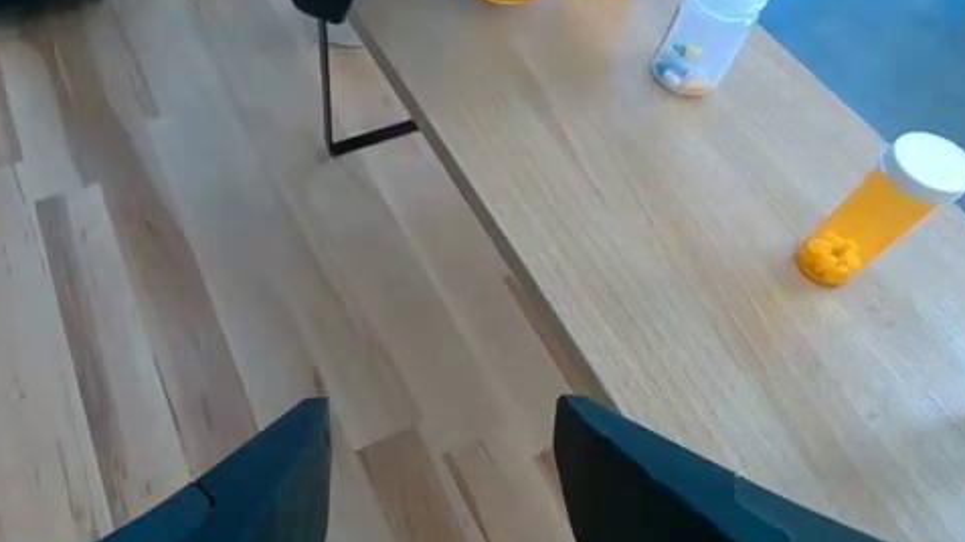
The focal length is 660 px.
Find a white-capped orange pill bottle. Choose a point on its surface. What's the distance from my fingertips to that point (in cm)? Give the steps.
Where the fingertips would meet: pixel (451, 423), depth ≈ 10.9 cm
White-capped orange pill bottle: pixel (925, 174), depth ≈ 21.2 cm
Ahead = object depth - fingertip depth = 21.2 - 10.9 = 10.3 cm
Right of the fingertips ≈ 16.5 cm
Down from the fingertips ≈ -6.3 cm
Total distance = sqrt(ahead^2 + right^2 + down^2) = sqrt(10.3^2 + 16.5^2 + (-6.3)^2) = 20.4 cm
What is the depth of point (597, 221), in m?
0.273
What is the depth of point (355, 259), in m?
0.433
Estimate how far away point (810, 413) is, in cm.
23.5
